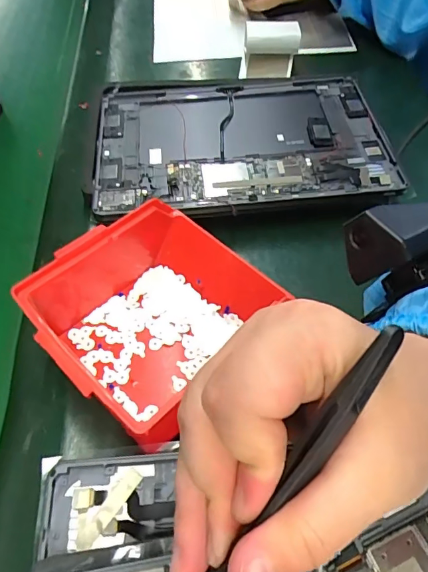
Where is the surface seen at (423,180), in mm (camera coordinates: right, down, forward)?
(242, -122, 501)

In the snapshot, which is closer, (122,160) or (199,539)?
(199,539)

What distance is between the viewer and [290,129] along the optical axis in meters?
0.40

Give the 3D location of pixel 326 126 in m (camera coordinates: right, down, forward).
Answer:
(0.103, -0.146, 0.395)

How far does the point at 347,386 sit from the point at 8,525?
0.23 metres

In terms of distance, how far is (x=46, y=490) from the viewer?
206 millimetres

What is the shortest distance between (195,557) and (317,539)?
42 millimetres

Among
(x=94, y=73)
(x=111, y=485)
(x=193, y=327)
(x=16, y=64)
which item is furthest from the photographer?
(x=16, y=64)

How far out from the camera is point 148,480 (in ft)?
0.70

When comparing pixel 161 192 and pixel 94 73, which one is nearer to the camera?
pixel 161 192

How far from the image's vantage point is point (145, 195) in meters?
0.35

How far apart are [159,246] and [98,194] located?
69 mm

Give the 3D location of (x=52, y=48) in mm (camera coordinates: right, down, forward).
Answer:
(-202, -297, 539)

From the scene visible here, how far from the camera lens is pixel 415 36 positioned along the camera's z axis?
0.46m

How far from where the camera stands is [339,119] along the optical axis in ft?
1.32

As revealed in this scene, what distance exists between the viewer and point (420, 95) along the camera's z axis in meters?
0.51

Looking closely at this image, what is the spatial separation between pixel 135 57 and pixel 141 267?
304mm

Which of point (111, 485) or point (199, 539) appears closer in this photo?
point (199, 539)

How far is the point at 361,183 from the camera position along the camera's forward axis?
1.161 feet

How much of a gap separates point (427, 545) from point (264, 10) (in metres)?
0.57

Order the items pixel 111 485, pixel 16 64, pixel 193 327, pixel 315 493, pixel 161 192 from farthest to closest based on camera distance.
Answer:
pixel 16 64 > pixel 161 192 > pixel 193 327 > pixel 111 485 > pixel 315 493

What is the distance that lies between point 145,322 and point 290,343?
0.647 ft

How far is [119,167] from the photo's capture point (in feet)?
1.21
